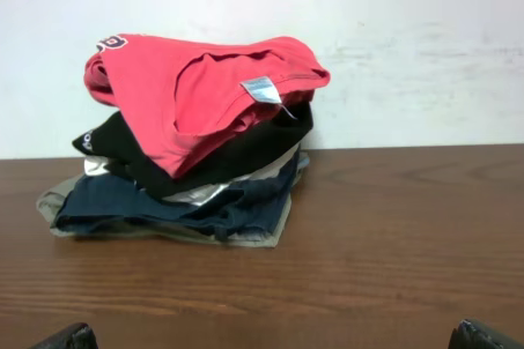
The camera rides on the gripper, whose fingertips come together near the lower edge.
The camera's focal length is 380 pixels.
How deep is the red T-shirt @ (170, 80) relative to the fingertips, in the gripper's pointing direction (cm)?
~31 centimeters

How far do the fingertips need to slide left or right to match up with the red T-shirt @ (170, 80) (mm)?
left by 100 millimeters

